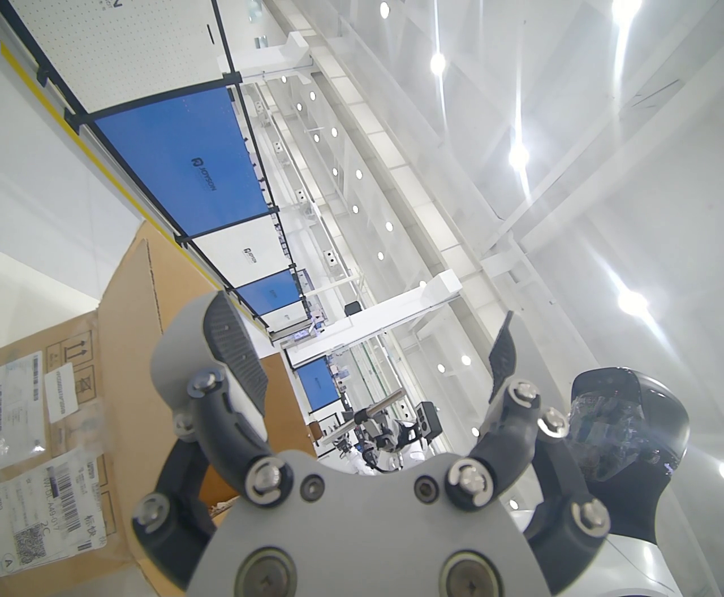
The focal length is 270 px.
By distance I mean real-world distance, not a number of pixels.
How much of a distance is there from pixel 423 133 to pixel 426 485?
7099mm

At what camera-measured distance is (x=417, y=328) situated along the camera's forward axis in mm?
8241

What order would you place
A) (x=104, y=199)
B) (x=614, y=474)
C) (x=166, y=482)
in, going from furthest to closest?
(x=104, y=199), (x=614, y=474), (x=166, y=482)

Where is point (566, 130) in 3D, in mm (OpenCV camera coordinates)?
(2942, -2535, 3831)

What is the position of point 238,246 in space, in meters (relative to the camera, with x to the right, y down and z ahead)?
(-1.683, -0.681, 3.438)

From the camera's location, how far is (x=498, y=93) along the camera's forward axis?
440.0 cm

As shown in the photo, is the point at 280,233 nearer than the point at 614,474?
No

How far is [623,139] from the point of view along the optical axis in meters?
3.334

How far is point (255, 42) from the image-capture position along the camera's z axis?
7.380 meters

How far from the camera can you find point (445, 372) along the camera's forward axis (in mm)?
7662

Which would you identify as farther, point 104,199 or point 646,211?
point 646,211

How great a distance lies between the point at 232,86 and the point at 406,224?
219.78 inches

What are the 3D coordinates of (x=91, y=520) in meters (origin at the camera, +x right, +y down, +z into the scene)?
(-0.223, 0.177, 0.191)

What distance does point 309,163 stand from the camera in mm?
8800

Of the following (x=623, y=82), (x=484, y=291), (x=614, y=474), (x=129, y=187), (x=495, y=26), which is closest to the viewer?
(x=614, y=474)

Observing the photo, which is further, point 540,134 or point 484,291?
point 484,291

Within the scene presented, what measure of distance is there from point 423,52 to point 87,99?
5880 millimetres

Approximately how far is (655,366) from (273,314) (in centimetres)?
647.8

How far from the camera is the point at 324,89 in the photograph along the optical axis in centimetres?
795.6

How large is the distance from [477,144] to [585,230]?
2511 mm

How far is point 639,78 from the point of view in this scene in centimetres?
285.4

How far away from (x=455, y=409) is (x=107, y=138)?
26.962ft

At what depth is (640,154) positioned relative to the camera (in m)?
3.218
